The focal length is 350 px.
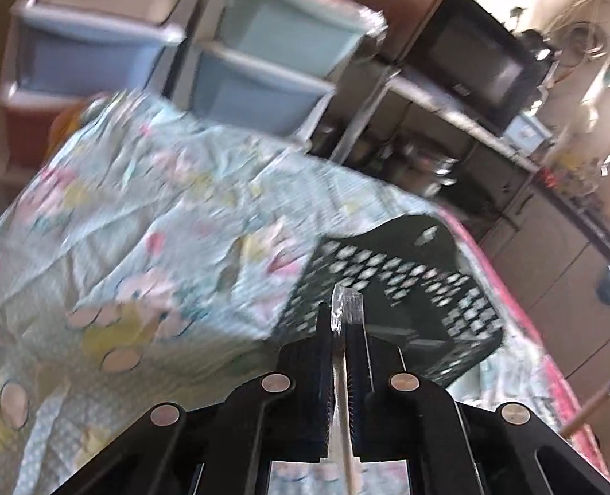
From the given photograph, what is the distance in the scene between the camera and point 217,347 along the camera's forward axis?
0.895 ft

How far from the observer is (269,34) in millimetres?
556

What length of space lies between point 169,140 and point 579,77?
2010mm

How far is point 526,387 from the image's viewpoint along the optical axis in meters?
0.408

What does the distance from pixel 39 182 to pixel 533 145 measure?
1.714m

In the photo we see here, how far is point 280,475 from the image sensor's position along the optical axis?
0.213m

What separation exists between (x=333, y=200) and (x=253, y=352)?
32.7 centimetres

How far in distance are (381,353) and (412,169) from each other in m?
1.043

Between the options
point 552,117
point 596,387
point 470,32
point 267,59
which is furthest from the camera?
point 552,117

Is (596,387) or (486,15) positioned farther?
(596,387)

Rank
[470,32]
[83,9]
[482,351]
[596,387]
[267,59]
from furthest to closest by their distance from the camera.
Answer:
[596,387] → [470,32] → [267,59] → [83,9] → [482,351]

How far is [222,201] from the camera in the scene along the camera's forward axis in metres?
0.427

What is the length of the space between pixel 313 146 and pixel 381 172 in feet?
0.837

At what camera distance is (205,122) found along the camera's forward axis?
1.862 ft

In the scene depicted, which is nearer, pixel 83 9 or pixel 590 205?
pixel 83 9

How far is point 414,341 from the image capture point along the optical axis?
9.31 inches

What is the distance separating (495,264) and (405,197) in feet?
3.817

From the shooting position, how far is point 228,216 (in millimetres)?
410

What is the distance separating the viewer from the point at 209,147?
510 millimetres

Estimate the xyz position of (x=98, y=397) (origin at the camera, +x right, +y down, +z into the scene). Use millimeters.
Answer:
(-141, 102, 195)

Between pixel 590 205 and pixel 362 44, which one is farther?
pixel 590 205

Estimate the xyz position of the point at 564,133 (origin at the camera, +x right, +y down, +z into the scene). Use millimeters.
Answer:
(1415, -617, 1487)

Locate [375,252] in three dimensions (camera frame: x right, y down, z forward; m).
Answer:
(0.054, 0.004, 0.268)
